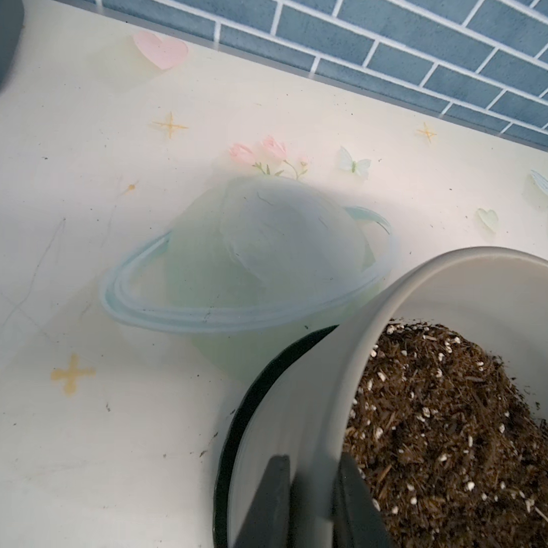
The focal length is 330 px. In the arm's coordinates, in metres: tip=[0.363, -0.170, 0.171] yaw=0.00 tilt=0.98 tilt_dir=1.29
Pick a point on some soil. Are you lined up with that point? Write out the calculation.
Soil: at (463, 465)
Spot straight below the gripper: (222, 452)
Offset right in the picture ≈ 0.104 m
Offset up in the picture ≈ -0.006 m
Picture right, in the arm's axes = (cos(yaw), sin(yaw)) = (cos(0.00), sin(0.00)) = (1.000, 0.000)
Picture up, in the arm's axes = (-sin(yaw), cos(yaw)) = (0.000, 1.000)
Move = offset right · picture right + offset up · picture up = 0.104 · (1.000, 0.000) + (-0.006) · (0.000, 1.000) = (0.104, -0.006) m
New position = tip + move = (0.363, -0.170) + (0.104, -0.006) = (0.467, -0.176) m
Distance to move = √(0.104² + (-0.006)²) = 0.104 m
Lined up (within 0.02 m)? 0.104 ≥ 0.02, so no
